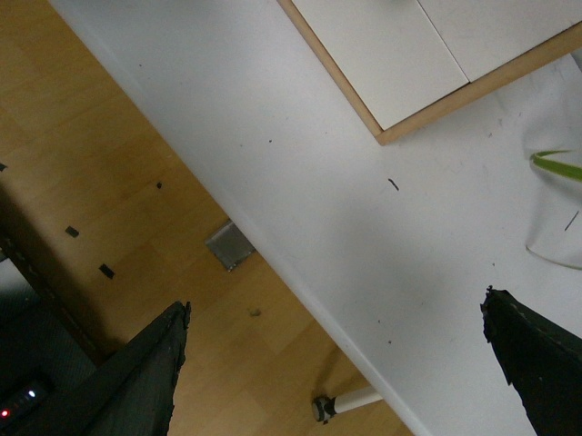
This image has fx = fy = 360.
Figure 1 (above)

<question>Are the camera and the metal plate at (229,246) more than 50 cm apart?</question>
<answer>yes</answer>
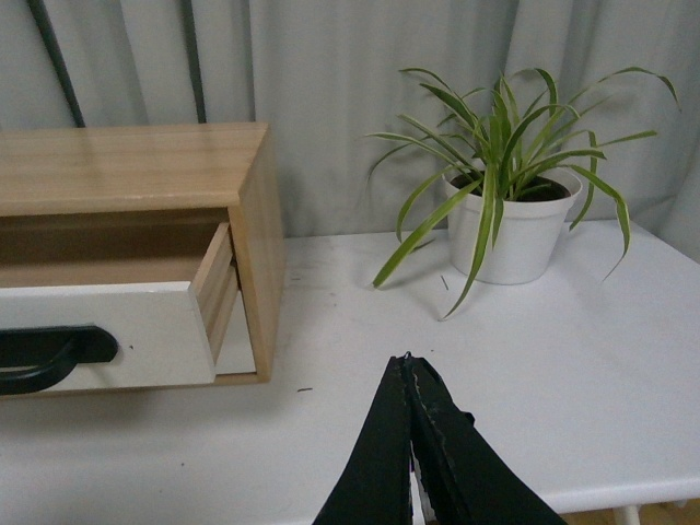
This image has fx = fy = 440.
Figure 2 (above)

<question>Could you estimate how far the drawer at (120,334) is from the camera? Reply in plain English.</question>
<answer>The camera depth at the drawer at (120,334) is 26.3 cm.</answer>
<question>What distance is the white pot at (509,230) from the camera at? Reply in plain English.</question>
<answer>Looking through the camera, the white pot at (509,230) is about 55.0 cm away.</answer>
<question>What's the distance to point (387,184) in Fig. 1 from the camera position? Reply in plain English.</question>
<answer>Looking through the camera, point (387,184) in Fig. 1 is about 35.2 cm away.</answer>
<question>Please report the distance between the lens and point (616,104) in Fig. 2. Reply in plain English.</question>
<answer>The camera's distance to point (616,104) in Fig. 2 comes out to 62.8 cm.</answer>
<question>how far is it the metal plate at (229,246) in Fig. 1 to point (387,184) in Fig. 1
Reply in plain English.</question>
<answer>From the metal plate at (229,246) in Fig. 1 to point (387,184) in Fig. 1 it is 72.0 cm.</answer>
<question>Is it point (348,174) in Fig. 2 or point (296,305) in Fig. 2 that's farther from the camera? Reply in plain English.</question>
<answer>Of point (348,174) in Fig. 2 and point (296,305) in Fig. 2, the one farther from the camera is point (348,174) in Fig. 2.</answer>
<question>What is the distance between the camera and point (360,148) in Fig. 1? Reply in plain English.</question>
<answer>By my estimate, point (360,148) in Fig. 1 is 34.5 cm from the camera.</answer>
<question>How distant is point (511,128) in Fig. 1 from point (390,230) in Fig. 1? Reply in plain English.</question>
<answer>In the real scene, point (390,230) in Fig. 1 and point (511,128) in Fig. 1 are separated by 21.9 cm, point to point.</answer>
